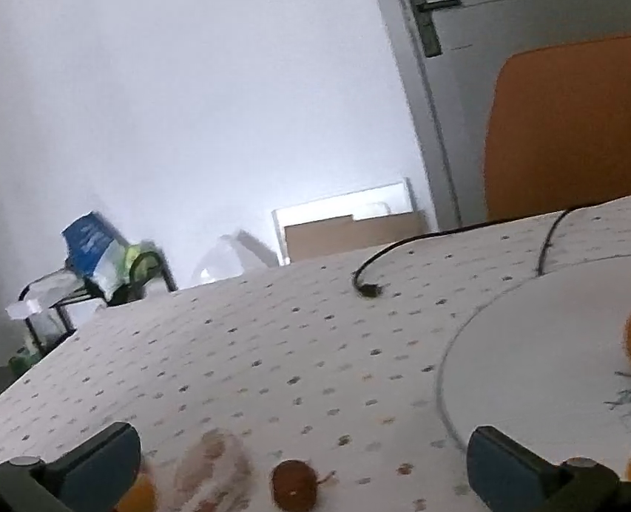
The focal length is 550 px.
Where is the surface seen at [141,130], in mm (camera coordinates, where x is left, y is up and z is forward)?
(607, 450, 1847)

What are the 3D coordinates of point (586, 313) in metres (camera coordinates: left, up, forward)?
(-0.151, -0.030, 0.280)

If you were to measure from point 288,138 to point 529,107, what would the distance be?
1.181 m

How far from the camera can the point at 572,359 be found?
0.865 feet

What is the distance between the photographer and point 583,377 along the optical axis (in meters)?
0.252

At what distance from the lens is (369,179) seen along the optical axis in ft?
5.693

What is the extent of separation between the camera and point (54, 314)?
7.046ft

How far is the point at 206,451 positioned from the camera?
0.886 ft

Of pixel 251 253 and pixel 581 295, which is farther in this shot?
pixel 251 253

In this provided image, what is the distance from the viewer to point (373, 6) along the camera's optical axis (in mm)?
1540

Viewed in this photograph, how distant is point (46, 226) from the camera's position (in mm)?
2079

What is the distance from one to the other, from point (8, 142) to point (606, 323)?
2.277m

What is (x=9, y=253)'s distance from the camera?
85.58 inches

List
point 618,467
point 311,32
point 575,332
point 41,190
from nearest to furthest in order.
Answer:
point 618,467 < point 575,332 < point 311,32 < point 41,190

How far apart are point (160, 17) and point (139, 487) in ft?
5.776

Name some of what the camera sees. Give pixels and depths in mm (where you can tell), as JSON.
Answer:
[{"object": "small red fruit", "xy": [294, 487], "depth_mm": 228}, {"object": "white plate", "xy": [522, 365], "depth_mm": 261}, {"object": "table", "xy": [285, 343], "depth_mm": 403}, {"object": "small orange fruit", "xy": [137, 498]}, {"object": "black cable", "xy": [460, 231]}]

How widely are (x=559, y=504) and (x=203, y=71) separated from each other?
182.1 cm
